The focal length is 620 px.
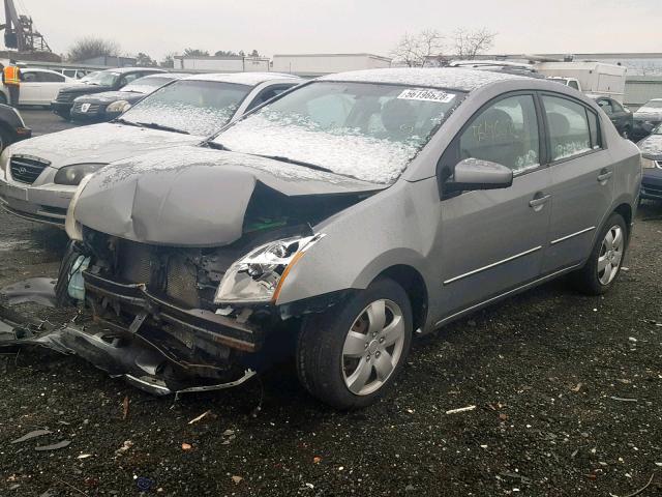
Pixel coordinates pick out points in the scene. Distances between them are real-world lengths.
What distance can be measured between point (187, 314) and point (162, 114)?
4537 mm

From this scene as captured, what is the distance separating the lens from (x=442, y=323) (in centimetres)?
369

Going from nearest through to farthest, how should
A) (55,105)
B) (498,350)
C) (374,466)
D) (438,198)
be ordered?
(374,466), (438,198), (498,350), (55,105)

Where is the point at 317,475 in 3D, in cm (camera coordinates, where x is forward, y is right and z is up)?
(269, -6, -98)

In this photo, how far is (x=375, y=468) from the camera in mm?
2764

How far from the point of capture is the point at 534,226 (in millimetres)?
4133

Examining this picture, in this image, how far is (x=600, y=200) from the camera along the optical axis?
4.80 m

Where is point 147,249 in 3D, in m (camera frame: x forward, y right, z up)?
(3.15, -0.93, 0.00)

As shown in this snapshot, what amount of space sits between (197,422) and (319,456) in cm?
64

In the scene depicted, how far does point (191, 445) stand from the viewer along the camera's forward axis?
9.34 ft

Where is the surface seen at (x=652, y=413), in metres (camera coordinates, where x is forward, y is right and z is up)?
(3.40, 1.75, -0.90)

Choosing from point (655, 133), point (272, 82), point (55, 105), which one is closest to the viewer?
point (272, 82)

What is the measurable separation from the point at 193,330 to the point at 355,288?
0.77 metres

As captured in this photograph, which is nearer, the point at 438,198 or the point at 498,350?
the point at 438,198

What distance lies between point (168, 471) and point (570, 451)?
187 centimetres

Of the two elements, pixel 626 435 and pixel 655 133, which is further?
pixel 655 133

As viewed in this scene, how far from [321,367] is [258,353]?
1.01 feet

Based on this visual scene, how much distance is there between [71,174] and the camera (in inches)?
217

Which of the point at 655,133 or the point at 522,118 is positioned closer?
the point at 522,118

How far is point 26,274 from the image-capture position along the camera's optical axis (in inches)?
198

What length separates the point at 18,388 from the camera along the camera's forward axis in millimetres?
3234

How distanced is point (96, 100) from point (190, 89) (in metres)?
7.11

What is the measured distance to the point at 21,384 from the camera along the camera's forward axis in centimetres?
327
